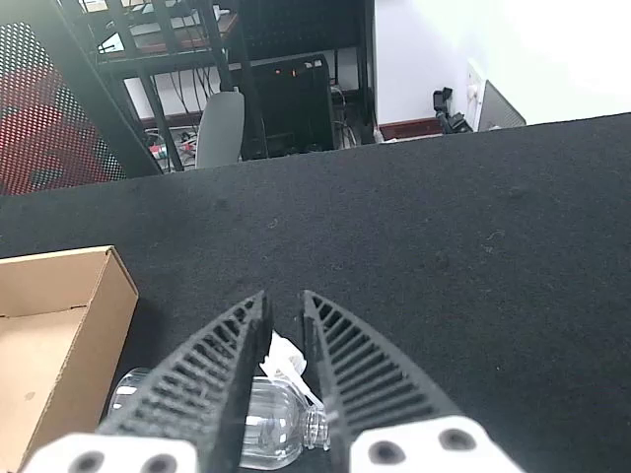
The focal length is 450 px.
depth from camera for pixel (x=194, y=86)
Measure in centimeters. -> 170.7 cm
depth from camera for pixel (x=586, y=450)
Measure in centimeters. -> 21.3 cm
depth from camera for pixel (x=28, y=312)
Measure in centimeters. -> 32.4 cm
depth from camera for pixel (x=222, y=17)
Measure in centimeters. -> 110.3 cm
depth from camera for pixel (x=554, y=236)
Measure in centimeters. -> 31.4 cm
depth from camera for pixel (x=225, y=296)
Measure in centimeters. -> 31.2 cm
